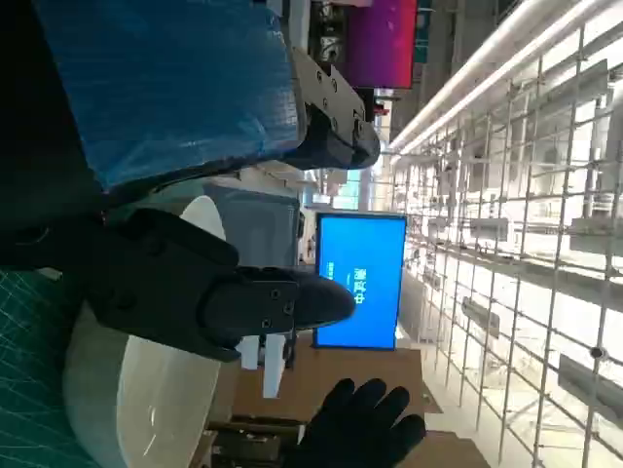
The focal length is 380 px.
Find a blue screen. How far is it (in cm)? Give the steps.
Position in the image: (359, 283)
Endpoints: (356, 348), (361, 213)
Apparent size = √((361 - 356)² + (348 - 213)²) = 135 px
True size ≈ 53.6 cm
Depth = focal length · true size / apparent size = 380 · 53.6 / 135 = 150.9 cm
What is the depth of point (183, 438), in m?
0.359
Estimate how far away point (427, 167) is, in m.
5.201
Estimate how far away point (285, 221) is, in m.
1.173
